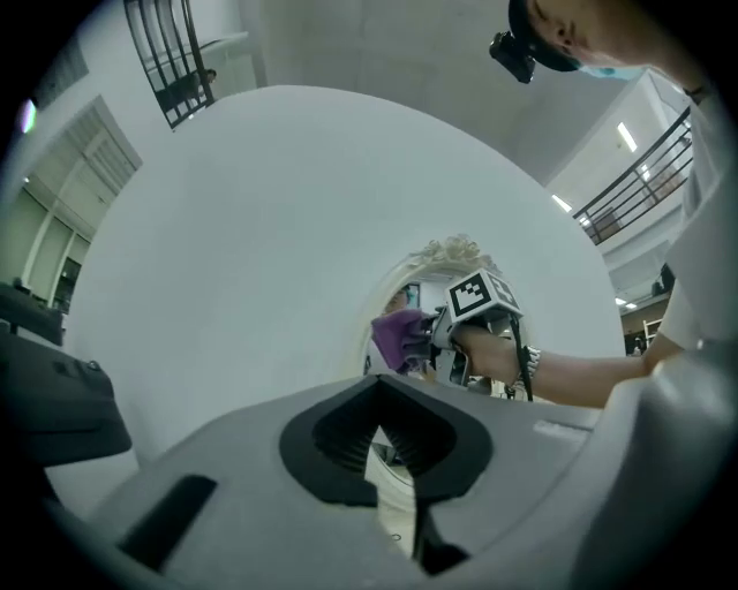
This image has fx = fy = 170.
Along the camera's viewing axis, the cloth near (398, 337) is 33.5cm out.
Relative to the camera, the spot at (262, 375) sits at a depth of 29.3cm.
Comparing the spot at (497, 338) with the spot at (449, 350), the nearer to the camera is the spot at (497, 338).
